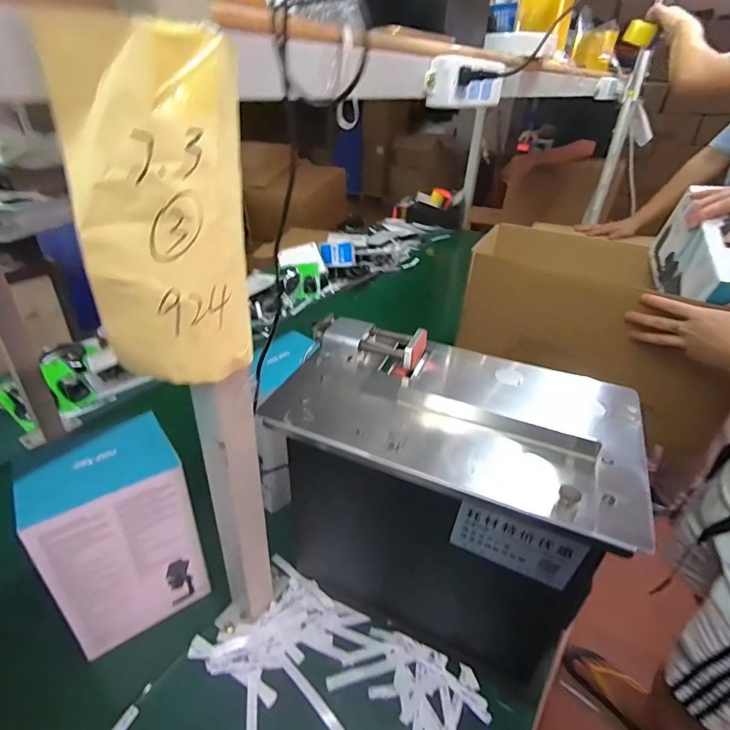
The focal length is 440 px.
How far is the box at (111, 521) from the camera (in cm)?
50.6
